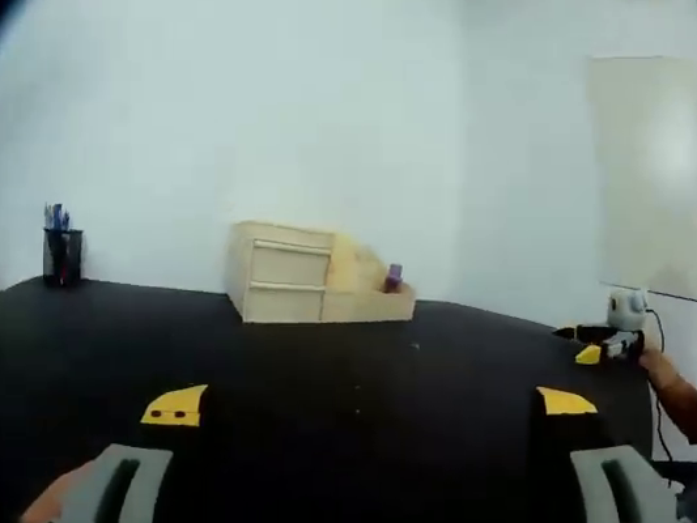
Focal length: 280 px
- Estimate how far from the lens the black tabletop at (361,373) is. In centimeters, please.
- Roughly 26.7 cm.
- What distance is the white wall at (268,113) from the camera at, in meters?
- Roughly 0.551 m.
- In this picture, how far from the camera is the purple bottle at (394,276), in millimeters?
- Roughly 565 mm.
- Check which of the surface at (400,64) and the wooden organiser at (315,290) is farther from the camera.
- The surface at (400,64).
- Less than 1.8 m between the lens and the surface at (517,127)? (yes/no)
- Yes.
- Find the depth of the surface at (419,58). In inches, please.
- Roughly 30.2 in.
